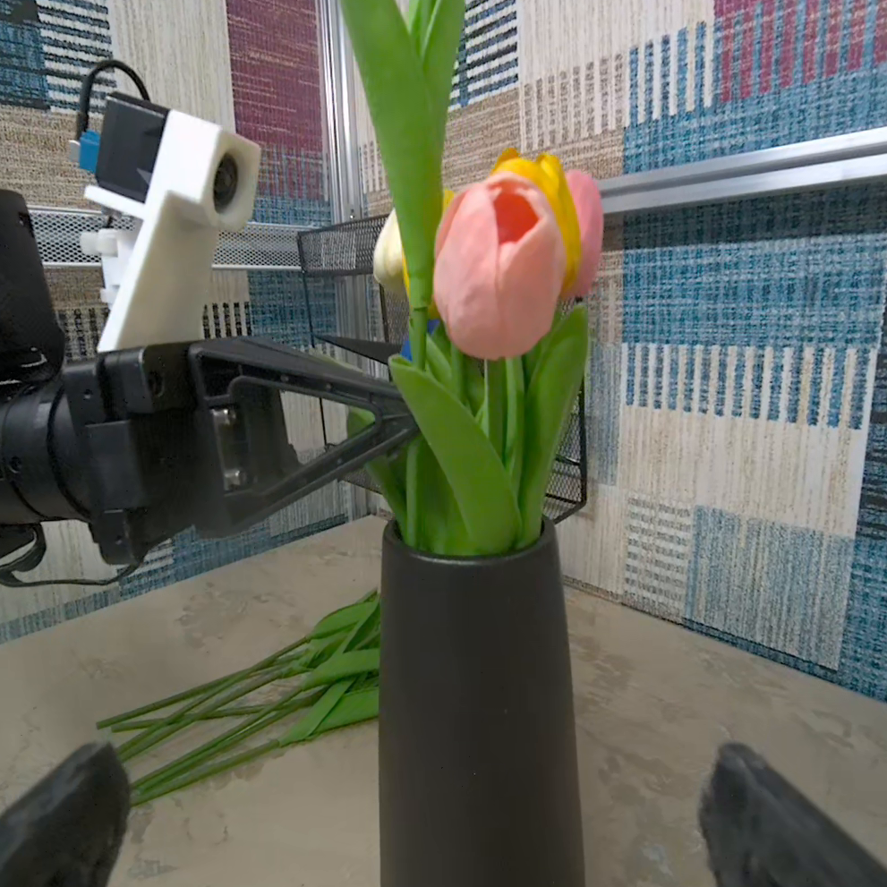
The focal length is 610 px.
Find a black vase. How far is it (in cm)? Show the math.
Position in the image: (480, 752)
Edges: (380, 755), (576, 754)
Size in the image = sqrt((576 - 380)^2 + (755 - 754)^2) = 196 px
True size ≈ 7.9 cm
Distance from the camera = focal length * true size / size in the image = 610 * 7.9 / 196 = 24.6 cm
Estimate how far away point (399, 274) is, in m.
0.217
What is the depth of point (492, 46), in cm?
66.1
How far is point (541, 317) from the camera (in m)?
0.166
